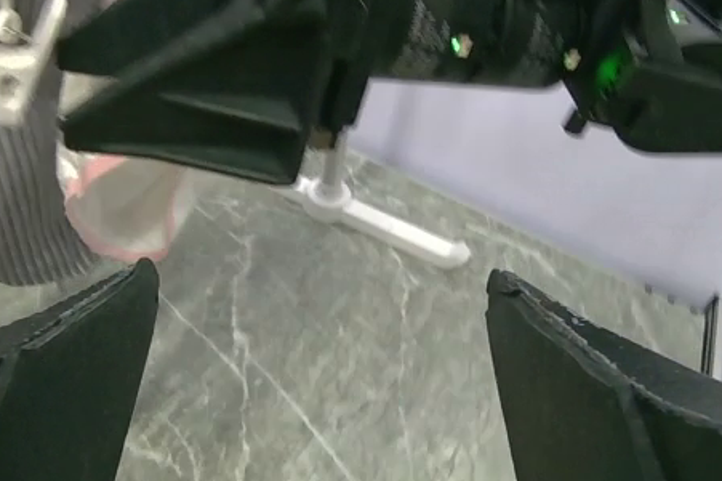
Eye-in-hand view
The white clip near (15, 58) sits on which side of the fingers, left or right? Answer in a sentence. -> Horizontally, the white clip near (15, 58) is offset from the gripper to the left.
how far till the fingertips are even with the white clip near (15, 58)
Measure in metres. Round it. Answer in a sentence. -> The approach-axis offset between the TCP and the white clip near (15, 58) is 0.10 m.
